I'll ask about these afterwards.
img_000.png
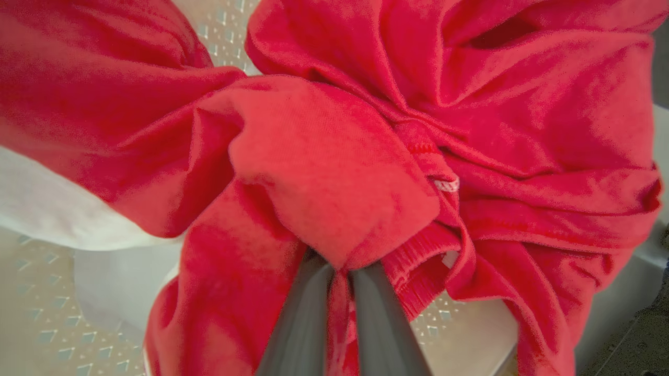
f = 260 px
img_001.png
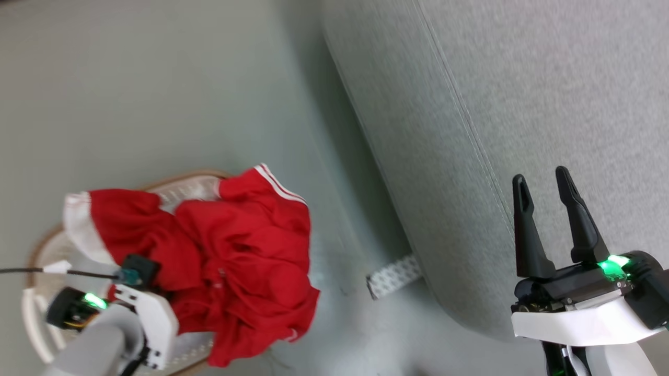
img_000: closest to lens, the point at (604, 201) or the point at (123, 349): The point at (604, 201).
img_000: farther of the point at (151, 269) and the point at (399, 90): The point at (151, 269).
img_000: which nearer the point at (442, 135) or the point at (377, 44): The point at (377, 44).
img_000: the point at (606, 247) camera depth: 11 cm.
